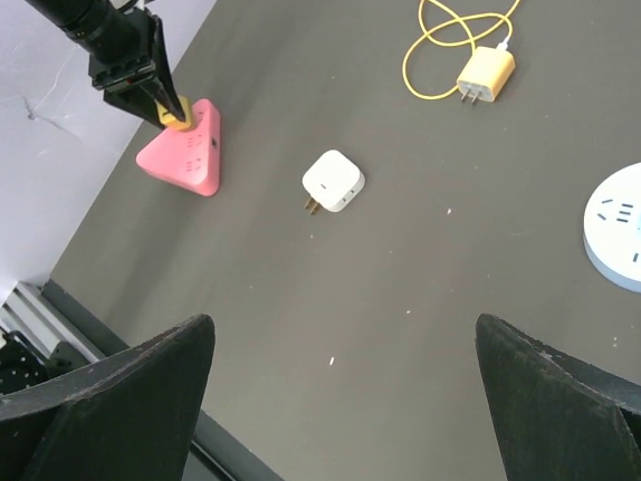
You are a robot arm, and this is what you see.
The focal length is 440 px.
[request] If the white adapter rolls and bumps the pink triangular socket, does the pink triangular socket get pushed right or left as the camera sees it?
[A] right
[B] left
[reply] B
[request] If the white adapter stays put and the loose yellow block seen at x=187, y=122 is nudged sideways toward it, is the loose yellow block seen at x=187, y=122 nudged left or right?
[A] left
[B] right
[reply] B
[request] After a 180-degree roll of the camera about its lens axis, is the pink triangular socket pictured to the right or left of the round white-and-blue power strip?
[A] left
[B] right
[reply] B
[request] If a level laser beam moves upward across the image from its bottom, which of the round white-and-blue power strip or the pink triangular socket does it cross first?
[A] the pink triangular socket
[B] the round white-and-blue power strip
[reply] B
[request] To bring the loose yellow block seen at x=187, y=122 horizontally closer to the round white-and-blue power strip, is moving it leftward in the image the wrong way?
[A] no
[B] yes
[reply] B
